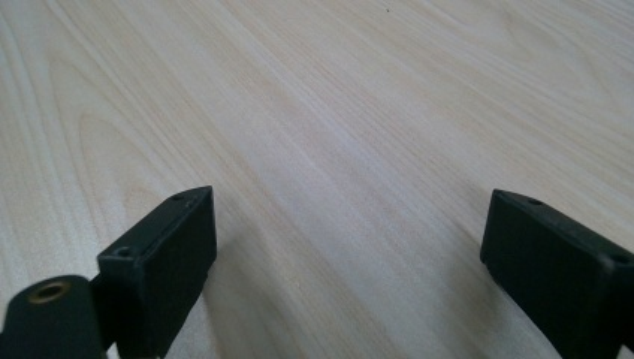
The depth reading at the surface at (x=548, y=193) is 11 cm.
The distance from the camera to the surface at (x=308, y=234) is 11 cm.
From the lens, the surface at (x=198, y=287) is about 8 cm away.
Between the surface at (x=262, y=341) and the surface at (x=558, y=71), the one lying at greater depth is the surface at (x=558, y=71).
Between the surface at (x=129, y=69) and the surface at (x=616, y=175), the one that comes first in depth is the surface at (x=616, y=175).
